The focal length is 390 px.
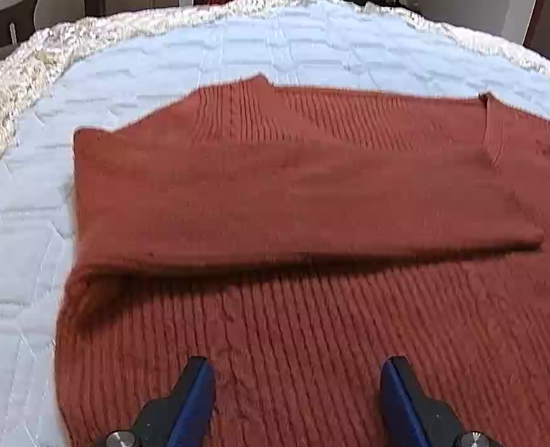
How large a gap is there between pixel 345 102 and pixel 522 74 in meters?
0.292

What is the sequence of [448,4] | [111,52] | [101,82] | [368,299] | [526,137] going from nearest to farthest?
1. [368,299]
2. [526,137]
3. [101,82]
4. [111,52]
5. [448,4]

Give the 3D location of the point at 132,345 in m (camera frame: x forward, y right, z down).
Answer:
(0.125, -0.050, 0.041)

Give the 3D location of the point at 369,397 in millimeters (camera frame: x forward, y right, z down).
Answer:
(115, 30, 56)

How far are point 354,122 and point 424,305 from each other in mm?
139

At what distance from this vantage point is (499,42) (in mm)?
497

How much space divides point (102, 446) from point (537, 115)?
0.364 meters

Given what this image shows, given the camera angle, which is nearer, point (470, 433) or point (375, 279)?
point (470, 433)

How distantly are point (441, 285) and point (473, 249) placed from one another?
0.032 metres

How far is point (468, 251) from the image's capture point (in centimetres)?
16.5

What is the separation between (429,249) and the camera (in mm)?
163

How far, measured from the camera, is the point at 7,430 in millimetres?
104

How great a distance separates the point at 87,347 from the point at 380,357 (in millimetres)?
104

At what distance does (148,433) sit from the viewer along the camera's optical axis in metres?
0.077

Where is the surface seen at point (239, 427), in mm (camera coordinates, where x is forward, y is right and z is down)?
(107, -11, 61)

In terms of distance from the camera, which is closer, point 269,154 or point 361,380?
point 361,380

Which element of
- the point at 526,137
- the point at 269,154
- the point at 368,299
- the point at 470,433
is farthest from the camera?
the point at 526,137

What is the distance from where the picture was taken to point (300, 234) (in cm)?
16.5

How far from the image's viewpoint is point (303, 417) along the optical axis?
4.34 inches

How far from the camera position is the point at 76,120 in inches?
9.95

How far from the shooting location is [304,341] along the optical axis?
0.427 feet

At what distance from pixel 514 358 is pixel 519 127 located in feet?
0.687

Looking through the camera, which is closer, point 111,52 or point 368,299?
point 368,299
